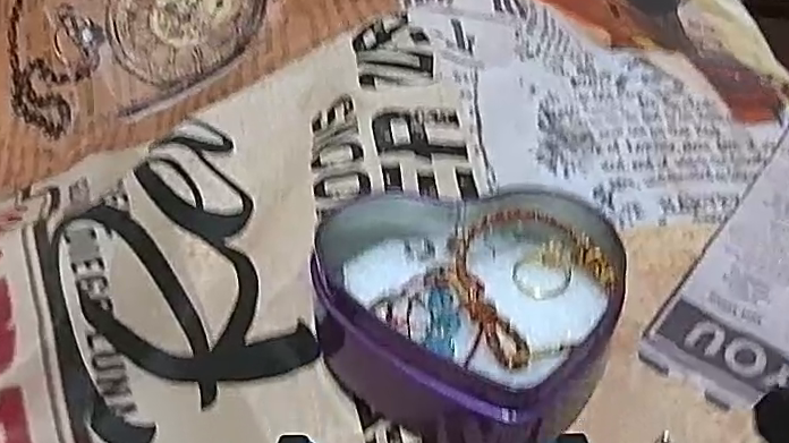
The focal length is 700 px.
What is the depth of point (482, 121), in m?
0.315
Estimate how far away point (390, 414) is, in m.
0.201
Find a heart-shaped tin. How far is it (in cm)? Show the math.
Position in the image: (469, 311)
Opposite edges: (323, 336), (618, 322)
Size in the image = sqrt((618 - 323)**2 + (336 - 322)**2) = 295 px
True size ~ 8.6 cm
Depth = focal length * true size / size in the image = 700 * 8.6 / 295 = 20.4 cm
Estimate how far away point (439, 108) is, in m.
0.310
